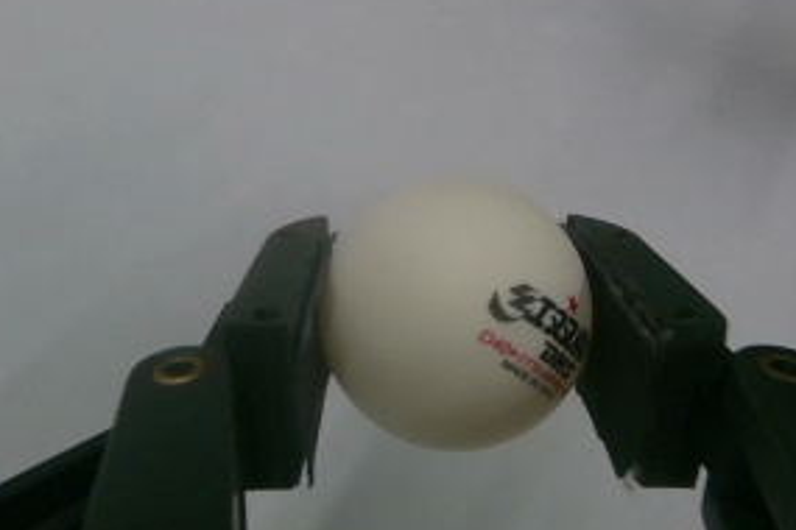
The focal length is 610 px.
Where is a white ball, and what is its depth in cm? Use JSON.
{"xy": [456, 305], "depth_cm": 6.9}
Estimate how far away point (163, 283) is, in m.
0.167
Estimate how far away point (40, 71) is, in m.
0.201
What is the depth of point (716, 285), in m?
0.209
